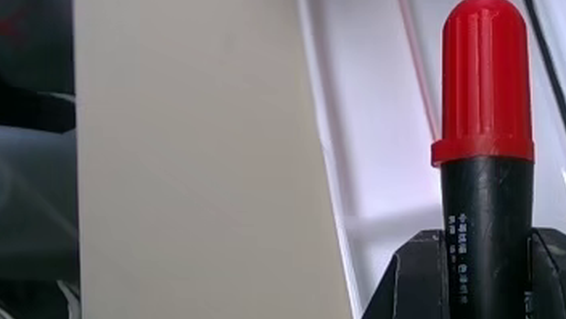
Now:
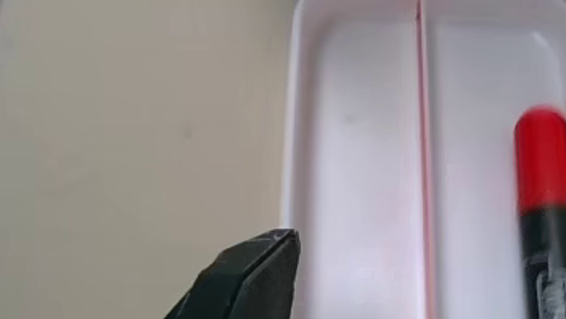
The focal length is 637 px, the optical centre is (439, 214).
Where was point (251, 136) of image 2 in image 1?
[279, 35]
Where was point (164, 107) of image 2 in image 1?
[212, 29]
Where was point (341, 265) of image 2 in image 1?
[365, 105]
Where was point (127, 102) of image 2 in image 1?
[184, 31]
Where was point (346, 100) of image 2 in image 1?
out of view
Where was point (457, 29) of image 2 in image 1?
out of view
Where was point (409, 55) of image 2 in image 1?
out of view
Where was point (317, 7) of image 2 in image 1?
out of view
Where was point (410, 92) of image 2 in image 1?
out of view
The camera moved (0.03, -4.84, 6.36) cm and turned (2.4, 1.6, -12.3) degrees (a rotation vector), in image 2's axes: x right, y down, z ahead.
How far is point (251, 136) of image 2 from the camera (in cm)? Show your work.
In image 1: (279, 35)
Lens distortion: small
Without the rotation = (279, 35) rotated by (-2.4, -1.6, 12.3) degrees = (301, 31)
Shift in y = 31 − 136 = -105 px
Pixels from centre = 31 − 214 = -183 px
Depth = (focal length × move down − pixels from centre × move ahead) ÷ shift = (637 × (-4.84) − (-183) × 6.36) ÷ (-105) = (-3083.08 − (-1163.88)) ÷ (-105) = -1919.2 ÷ (-105) = 18.3 cm
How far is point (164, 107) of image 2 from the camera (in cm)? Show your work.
In image 1: (212, 29)
Lens distortion: small
Without the rotation = (212, 29) rotated by (-2.4, -1.6, 12.3) degrees = (237, 10)
Shift in y = 10 − 107 = -97 px
Pixels from centre = 10 − 214 = -204 px
Depth = (focal length × move down − pixels from centre × move ahead) ÷ shift = (637 × (-4.84) − (-204) × 6.36) ÷ (-97) = (-3083.08 − (-1297.44)) ÷ (-97) = -1785.64 ÷ (-97) = 18.4 cm
